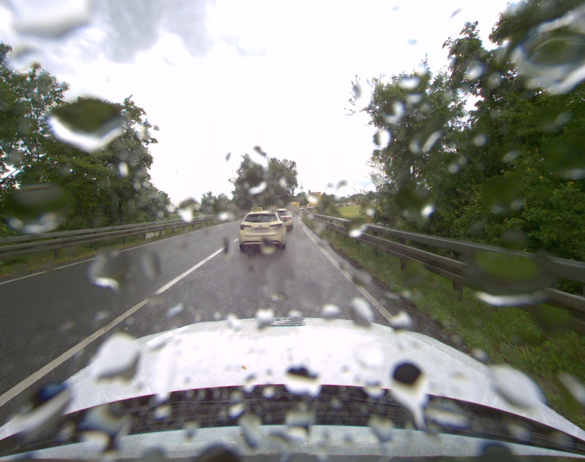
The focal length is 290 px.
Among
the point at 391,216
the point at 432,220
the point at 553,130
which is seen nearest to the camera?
the point at 553,130

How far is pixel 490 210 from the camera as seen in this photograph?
6.26 m

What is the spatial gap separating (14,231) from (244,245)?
959 centimetres

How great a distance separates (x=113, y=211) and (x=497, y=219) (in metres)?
19.4

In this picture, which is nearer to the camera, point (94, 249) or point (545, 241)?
point (545, 241)

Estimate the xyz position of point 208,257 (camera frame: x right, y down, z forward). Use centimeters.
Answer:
(-274, 82, 932)

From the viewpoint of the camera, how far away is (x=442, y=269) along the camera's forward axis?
4.61m

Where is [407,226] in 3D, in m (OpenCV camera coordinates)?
(4.06, -0.17, 10.58)

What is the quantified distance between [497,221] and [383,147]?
9.59m

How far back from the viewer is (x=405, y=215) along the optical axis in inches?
453

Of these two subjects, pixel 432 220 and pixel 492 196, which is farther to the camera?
pixel 432 220

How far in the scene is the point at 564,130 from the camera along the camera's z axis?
5.59 m

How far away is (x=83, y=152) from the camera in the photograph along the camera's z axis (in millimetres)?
13847

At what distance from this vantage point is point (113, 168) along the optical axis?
16.3 meters

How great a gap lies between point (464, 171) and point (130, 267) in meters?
9.93

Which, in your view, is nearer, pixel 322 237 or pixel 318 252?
pixel 318 252

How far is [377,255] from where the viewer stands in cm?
869

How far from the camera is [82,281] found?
6.05 m

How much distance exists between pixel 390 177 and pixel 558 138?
6509 millimetres

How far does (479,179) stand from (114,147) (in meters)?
16.4

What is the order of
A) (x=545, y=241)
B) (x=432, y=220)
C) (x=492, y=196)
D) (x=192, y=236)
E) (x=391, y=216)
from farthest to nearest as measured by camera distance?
(x=192, y=236)
(x=391, y=216)
(x=432, y=220)
(x=492, y=196)
(x=545, y=241)

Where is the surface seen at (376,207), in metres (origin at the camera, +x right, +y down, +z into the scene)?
(3.83, -1.10, 13.64)

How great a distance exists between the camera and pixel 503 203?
6696 mm
